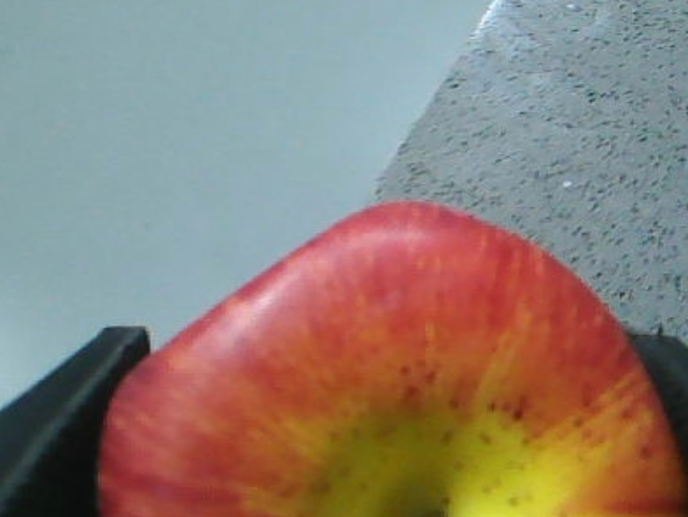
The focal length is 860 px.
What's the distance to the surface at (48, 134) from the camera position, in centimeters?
~147.8 cm

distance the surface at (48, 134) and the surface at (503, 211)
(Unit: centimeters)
~128.4 cm

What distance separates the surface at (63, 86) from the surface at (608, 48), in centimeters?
~131.7 cm

